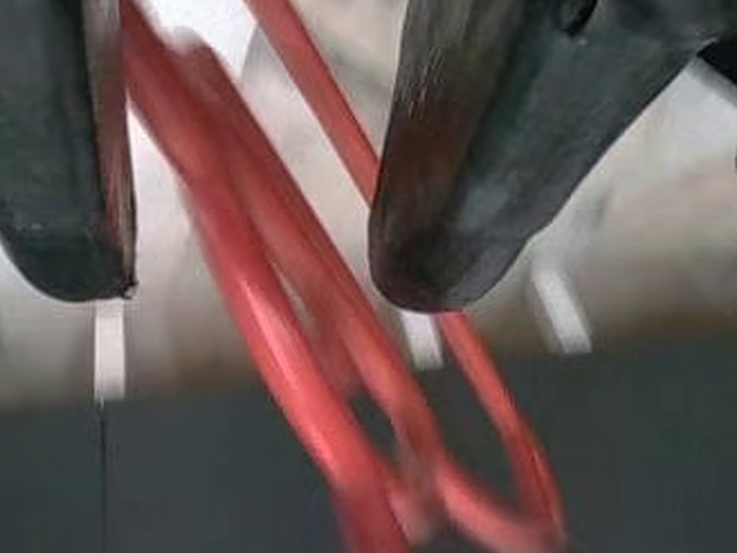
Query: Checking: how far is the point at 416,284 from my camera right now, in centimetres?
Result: 10.1 cm
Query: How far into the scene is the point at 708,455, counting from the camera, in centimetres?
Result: 98.4 cm
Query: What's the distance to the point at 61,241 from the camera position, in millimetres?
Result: 78 mm
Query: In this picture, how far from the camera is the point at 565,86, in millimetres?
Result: 67 mm
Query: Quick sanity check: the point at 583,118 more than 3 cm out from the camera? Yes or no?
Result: yes
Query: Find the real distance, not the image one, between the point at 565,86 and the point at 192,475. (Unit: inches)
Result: 34.6 in
